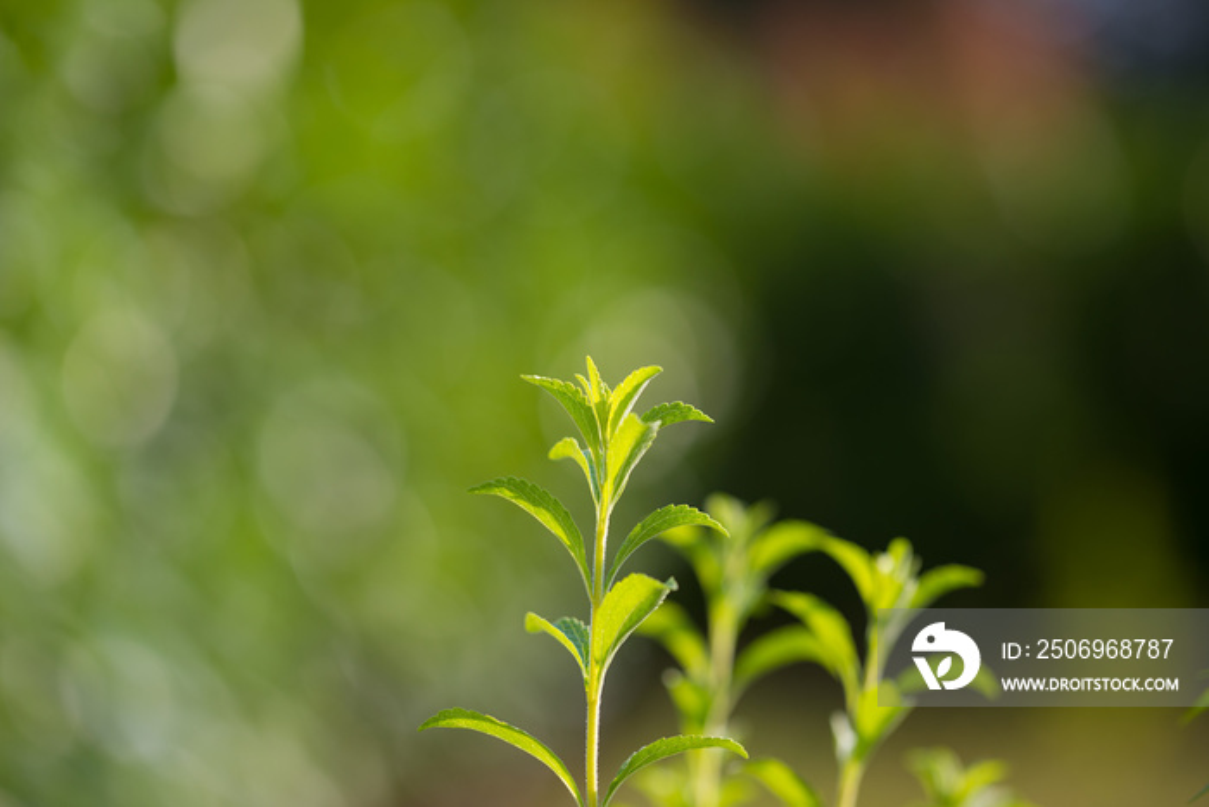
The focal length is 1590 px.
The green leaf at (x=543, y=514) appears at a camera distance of 36.0 cm.
